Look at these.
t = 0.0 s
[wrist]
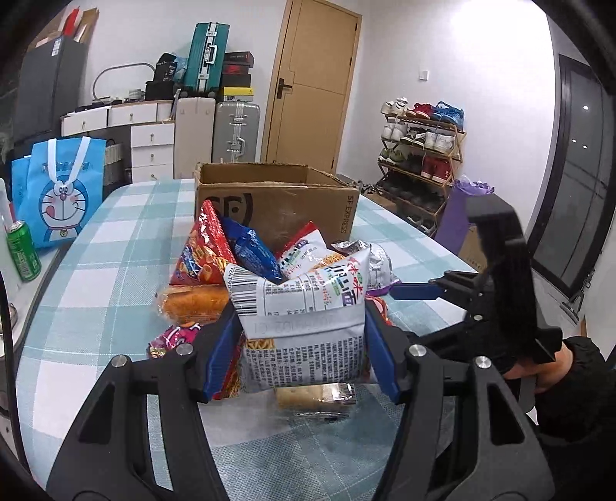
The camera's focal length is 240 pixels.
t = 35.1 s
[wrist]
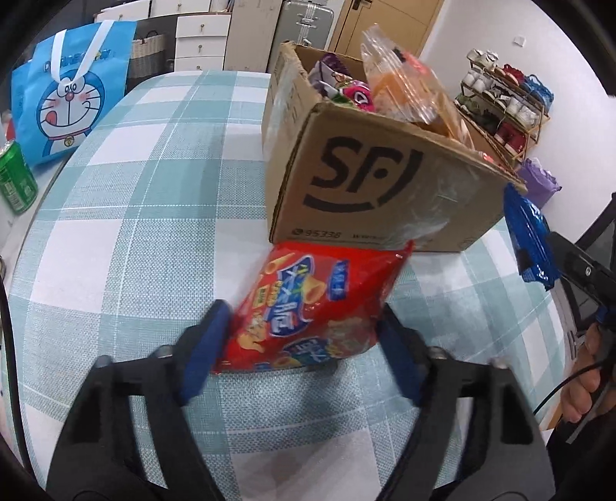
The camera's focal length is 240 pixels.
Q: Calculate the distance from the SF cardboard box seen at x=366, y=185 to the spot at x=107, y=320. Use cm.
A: 17 cm
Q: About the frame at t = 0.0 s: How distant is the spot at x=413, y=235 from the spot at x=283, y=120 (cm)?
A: 218 cm
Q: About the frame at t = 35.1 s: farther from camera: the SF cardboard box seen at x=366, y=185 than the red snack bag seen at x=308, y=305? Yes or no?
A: yes
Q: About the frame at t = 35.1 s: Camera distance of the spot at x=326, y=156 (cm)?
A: 10 cm
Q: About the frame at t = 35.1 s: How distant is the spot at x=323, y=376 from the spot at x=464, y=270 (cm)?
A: 18 cm
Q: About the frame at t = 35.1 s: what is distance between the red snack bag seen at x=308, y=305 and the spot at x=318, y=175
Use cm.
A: 6 cm
